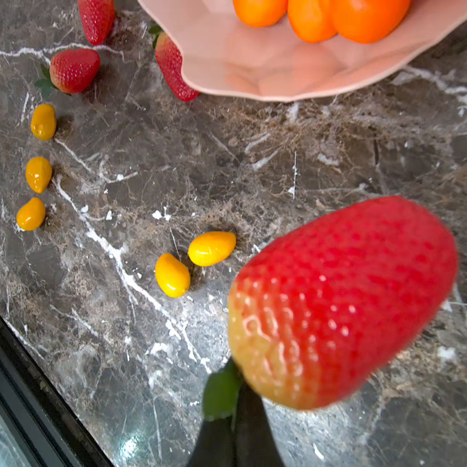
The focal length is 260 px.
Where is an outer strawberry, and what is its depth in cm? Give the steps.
Pixel: (73, 67)
Edge pixels: (49, 71), (97, 71)
Size in pixels = 97 - 49 = 48 px
Actual size: about 5.0 cm
Depth = focal length * actual size / size in pixels = 260 * 5.0 / 48 = 27.1 cm
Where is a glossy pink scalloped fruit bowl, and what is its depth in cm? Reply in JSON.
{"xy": [260, 64], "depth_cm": 19.7}
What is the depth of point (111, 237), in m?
0.27
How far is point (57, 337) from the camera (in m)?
0.29
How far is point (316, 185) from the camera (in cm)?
19.5
